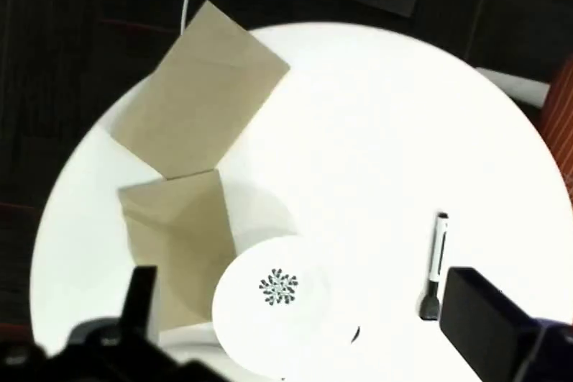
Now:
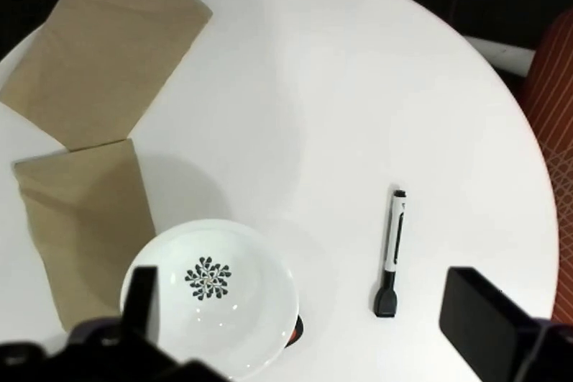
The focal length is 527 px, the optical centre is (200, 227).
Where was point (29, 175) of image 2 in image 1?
[131, 199]
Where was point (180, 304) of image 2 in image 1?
[252, 309]
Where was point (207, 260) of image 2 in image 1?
[278, 271]
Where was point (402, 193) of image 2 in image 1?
[445, 215]
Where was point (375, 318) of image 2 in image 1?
[421, 321]
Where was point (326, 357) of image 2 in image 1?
[376, 356]
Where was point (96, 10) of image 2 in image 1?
[194, 64]
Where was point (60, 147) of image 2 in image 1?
[159, 176]
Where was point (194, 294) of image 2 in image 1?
[266, 300]
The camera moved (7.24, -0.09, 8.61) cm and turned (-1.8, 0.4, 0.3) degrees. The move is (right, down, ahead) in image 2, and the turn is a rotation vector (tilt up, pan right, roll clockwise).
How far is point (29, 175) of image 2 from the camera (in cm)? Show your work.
In image 1: (131, 199)
Lens distortion: small
With the camera's turn undone = (131, 199) rotated by (1.8, -0.4, -0.3) degrees = (127, 183)
Disparity in x = 127 - 29 = 98 px
Pixels from centre = 127 - 200 = -73 px
Depth = (focal length · move right - pixels from centre · move ahead) / disparity = (527 · 7.24 - (-73) · 8.61) / 98 = (3815.48 - (-628.53)) / 98 = 4444.01 / 98 = 45.3 cm
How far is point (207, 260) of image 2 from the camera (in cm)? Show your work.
In image 1: (278, 271)
Lens distortion: small
With the camera's turn undone = (278, 271) rotated by (1.8, -0.4, -0.3) degrees = (274, 254)
Disparity in x = 274 - 207 = 67 px
Pixels from centre = 274 - 200 = 74 px
Depth = (focal length · move right - pixels from centre · move ahead) / disparity = (527 · 7.24 - 74 · 8.61) / 67 = (3815.48 - 637.14) / 67 = 3178.34 / 67 = 47.4 cm
